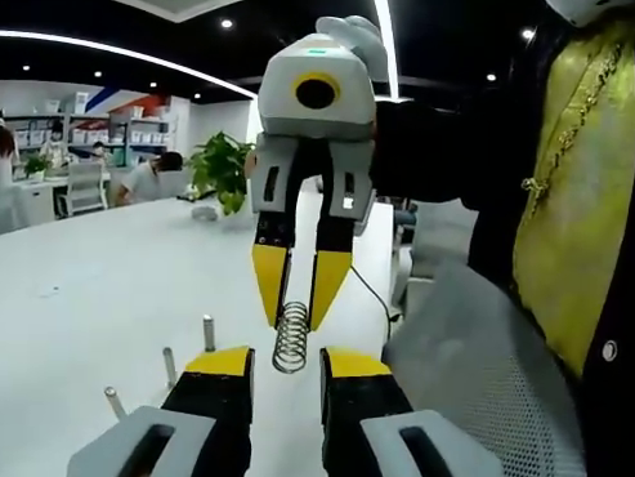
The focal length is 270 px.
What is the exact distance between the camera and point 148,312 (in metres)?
0.384

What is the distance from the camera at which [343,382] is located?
83 millimetres

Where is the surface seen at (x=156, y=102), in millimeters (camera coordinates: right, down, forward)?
(-3791, -3224, 5080)

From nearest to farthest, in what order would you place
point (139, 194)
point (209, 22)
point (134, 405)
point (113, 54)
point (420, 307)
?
point (134, 405) → point (420, 307) → point (139, 194) → point (209, 22) → point (113, 54)

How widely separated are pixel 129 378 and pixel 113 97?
6383 mm

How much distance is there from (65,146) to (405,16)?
5.490 metres

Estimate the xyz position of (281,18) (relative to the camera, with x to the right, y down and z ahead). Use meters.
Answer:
(-0.401, -2.854, 2.687)

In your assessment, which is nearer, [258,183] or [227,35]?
[258,183]

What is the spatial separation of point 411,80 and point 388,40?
6.310 ft

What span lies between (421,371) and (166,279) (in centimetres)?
50.1

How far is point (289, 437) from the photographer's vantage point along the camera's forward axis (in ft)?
0.735

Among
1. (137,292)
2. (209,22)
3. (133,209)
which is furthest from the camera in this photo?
(209,22)

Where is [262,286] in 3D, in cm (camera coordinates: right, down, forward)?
(-3.1, 2.7, 15.0)

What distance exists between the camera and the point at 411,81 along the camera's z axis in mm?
4099

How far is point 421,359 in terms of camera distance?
0.307 m

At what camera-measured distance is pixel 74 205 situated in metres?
2.045

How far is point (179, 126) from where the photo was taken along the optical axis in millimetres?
5810

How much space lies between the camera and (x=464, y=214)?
1.259 m

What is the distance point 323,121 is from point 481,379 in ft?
0.853

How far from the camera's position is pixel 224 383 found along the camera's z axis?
77 mm

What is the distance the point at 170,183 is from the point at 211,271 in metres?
1.207
